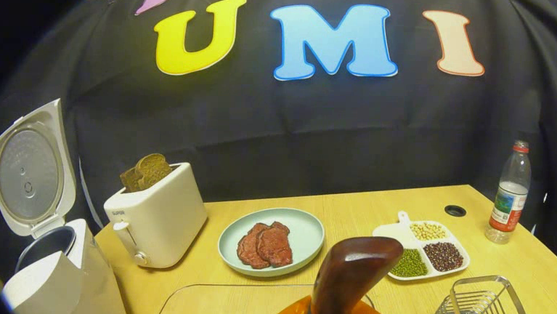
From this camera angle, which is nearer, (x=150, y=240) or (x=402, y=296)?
(x=402, y=296)

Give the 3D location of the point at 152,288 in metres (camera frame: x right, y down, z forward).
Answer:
(-0.254, 0.252, 0.323)

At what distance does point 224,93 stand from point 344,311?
67.3 centimetres

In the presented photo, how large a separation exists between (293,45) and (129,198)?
578mm

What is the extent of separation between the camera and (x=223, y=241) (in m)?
0.419

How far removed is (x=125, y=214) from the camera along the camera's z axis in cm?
33.5

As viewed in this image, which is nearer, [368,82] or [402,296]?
[402,296]

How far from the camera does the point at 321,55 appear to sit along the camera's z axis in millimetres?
588

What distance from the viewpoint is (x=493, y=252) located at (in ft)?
0.800

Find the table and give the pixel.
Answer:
(555, 311)

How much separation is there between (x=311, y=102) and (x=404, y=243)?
1.511ft

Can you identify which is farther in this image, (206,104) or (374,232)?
(206,104)

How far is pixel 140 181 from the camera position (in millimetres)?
395

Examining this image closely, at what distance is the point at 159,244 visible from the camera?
0.368 meters

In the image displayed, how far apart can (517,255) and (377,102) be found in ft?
1.786

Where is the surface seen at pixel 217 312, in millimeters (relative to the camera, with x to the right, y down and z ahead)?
(-104, 245, 260)

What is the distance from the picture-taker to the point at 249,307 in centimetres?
26.5

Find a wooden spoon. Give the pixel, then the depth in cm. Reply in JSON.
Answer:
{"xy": [346, 278], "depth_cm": 7.0}

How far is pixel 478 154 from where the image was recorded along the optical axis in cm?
54.8
